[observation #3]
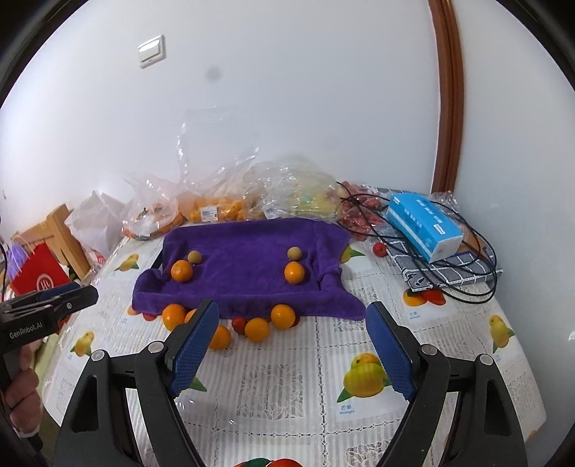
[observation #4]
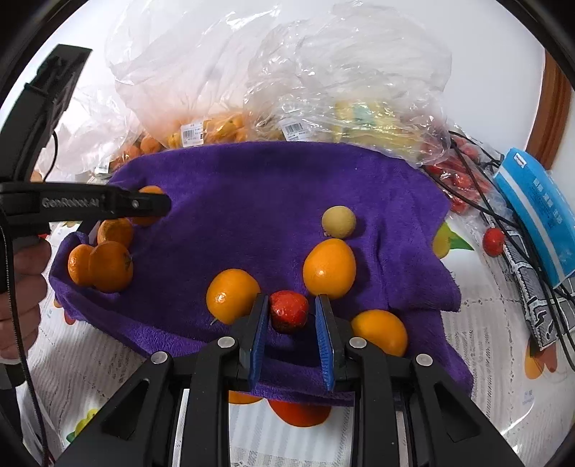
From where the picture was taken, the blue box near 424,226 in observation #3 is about 34.2 cm away.
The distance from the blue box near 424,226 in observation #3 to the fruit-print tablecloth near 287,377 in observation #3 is 32.7 cm.
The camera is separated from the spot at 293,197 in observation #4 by 20.1 cm.
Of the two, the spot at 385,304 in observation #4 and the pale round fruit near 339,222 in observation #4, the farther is the pale round fruit near 339,222 in observation #4.
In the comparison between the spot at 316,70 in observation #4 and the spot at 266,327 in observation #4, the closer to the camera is the spot at 266,327 in observation #4.
